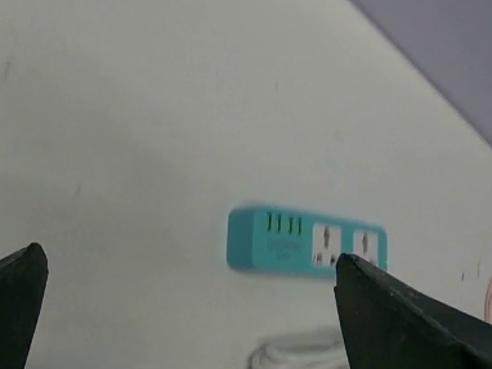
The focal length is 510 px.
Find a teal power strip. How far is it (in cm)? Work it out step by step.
Location: (272, 238)
Endpoints: (304, 274), (310, 214)
Size in pixels = √((310 - 304)² + (274 - 214)²) = 60 px
Real size ≈ 4.8 cm
Depth = focal length · real size / size in pixels = 510 · 4.8 / 60 = 40.8 cm
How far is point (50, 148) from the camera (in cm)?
31.6
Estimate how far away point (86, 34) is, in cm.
33.8
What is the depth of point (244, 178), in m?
0.41
